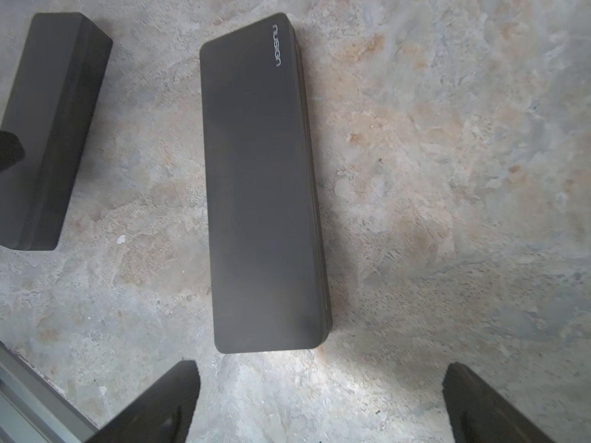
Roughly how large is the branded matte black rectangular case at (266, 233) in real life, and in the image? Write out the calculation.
Actual span ≈ 20.0 cm
Edge pixels: (254, 23), (274, 350)
Apparent span = √((274 − 254)² + (350 − 23)²) = 328 px
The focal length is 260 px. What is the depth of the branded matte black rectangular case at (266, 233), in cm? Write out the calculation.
Distance from the camera = focal length × actual span ÷ apparent span = 260 × 20.0 ÷ 328 = 15.9 cm
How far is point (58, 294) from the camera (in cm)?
23.1
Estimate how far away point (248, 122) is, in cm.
17.2
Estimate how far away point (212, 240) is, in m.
0.170
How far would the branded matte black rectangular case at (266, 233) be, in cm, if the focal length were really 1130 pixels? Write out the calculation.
Distance from the camera = focal length × actual span ÷ apparent span = 1130 × 20.0 ÷ 328 = 68.9 cm
